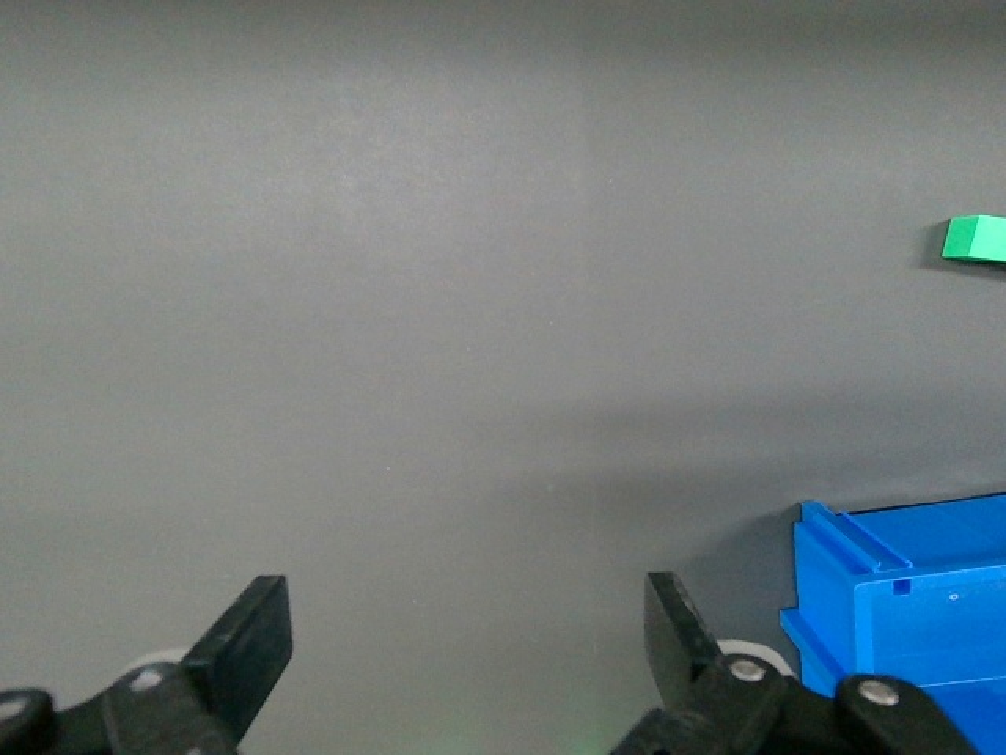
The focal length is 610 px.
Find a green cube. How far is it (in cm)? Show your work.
Pixel: (976, 236)
Edges: (973, 216), (973, 260)
Span in pixels = 260 - 216 = 44 px
True span ≈ 3.8 cm
Distance from the camera = focal length · true span / span in pixels = 610 · 3.8 / 44 = 52.7 cm
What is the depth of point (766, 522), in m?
0.601
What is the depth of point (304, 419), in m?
0.585
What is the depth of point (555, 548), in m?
0.607
